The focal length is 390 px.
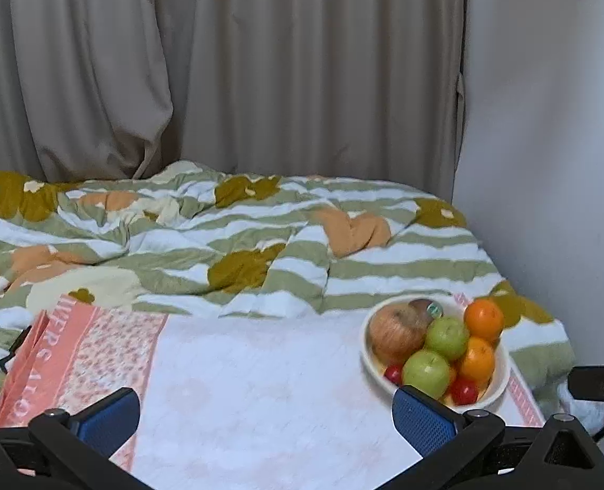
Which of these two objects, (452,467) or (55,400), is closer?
(452,467)

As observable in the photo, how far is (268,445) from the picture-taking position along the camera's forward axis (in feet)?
1.176

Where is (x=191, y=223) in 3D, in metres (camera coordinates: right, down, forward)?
(-0.325, -0.069, 1.133)

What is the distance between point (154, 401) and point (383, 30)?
4.716ft

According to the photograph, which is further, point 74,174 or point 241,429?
point 74,174

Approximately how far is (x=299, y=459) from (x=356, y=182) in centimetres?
123.4

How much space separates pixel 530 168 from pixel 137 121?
1.291 m

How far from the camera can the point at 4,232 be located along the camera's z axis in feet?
3.032

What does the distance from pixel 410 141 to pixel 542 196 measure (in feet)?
2.275

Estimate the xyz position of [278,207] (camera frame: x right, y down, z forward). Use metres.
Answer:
(-0.073, -0.118, 1.231)

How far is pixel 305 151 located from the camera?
5.086 ft

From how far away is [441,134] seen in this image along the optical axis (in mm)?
1475

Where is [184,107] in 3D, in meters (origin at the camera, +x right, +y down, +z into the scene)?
(-0.423, -0.528, 1.368)

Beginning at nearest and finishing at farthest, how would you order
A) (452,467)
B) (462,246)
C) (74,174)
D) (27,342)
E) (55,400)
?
(452,467), (55,400), (27,342), (462,246), (74,174)

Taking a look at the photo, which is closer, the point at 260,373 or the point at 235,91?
the point at 260,373

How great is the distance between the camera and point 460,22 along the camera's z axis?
1.240m

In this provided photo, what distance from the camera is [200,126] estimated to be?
1428 millimetres

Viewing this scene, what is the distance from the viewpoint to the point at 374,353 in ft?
1.519

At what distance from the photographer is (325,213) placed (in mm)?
1124

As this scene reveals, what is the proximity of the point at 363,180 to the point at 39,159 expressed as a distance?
133.3cm

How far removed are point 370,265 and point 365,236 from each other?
102mm

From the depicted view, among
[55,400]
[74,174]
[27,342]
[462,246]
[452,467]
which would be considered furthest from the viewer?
[74,174]

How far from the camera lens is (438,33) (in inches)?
51.57
